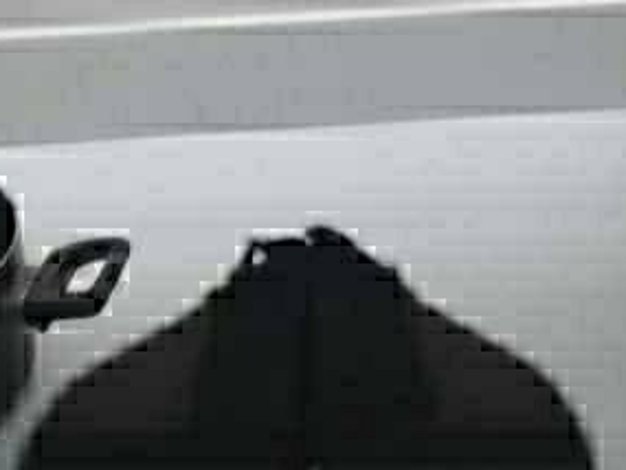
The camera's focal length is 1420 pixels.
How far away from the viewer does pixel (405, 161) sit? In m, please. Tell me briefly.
Roughly 1.031 m.
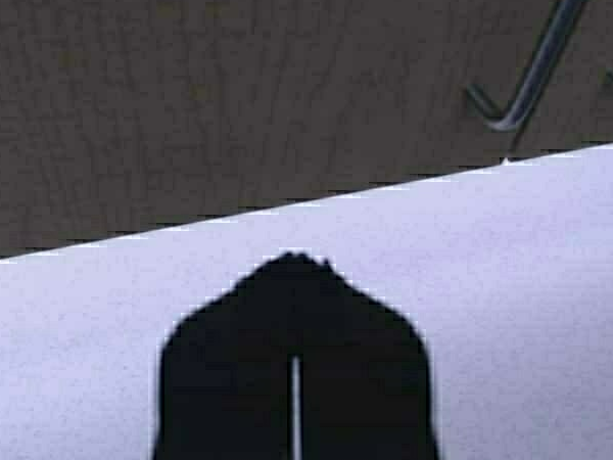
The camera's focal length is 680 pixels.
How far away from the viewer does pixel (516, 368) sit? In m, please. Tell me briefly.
Roughly 0.586 m.
